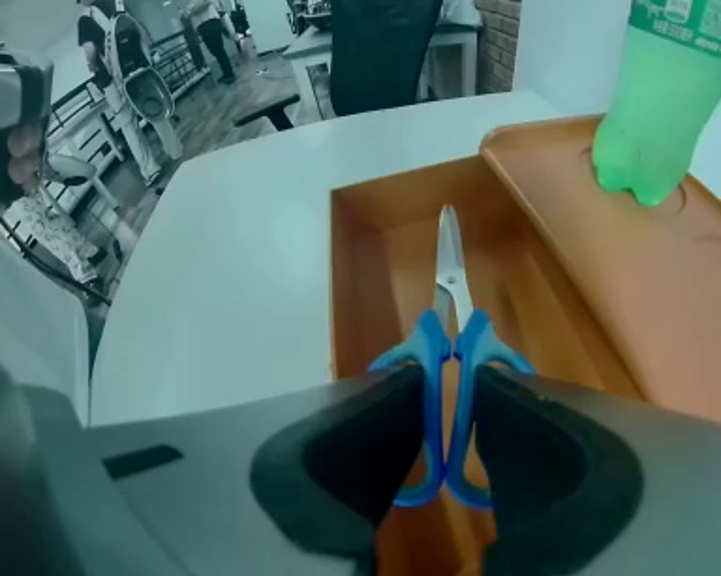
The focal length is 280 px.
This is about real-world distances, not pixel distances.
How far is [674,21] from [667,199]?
0.366 ft

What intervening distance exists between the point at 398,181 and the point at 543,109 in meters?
0.308

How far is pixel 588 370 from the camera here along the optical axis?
0.130 m

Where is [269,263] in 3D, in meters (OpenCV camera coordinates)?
(-0.079, -0.020, 0.254)

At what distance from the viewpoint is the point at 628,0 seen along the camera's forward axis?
0.105m

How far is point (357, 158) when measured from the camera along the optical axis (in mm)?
313

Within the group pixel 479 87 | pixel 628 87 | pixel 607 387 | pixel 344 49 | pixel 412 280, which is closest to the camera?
pixel 628 87

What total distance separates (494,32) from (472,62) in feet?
0.665

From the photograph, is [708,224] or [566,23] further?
[566,23]

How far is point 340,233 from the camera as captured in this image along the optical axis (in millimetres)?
195

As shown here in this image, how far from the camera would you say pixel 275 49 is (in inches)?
146.63

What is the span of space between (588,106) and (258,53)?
215.06 inches

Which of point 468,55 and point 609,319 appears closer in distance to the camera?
point 609,319

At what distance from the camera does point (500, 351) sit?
0.116m

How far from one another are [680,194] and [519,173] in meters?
0.115

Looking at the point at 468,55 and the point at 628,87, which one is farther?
the point at 468,55

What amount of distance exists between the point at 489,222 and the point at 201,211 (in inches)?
12.65

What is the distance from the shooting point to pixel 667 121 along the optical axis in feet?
0.214

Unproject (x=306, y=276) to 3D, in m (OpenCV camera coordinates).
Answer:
(-0.043, -0.008, 0.234)

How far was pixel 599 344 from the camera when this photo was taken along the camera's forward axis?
0.357 feet

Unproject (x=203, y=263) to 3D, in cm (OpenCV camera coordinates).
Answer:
(-15.4, -1.9, 27.8)

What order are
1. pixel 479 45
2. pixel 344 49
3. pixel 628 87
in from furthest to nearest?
pixel 479 45 > pixel 344 49 > pixel 628 87

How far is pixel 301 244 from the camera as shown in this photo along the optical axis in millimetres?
256
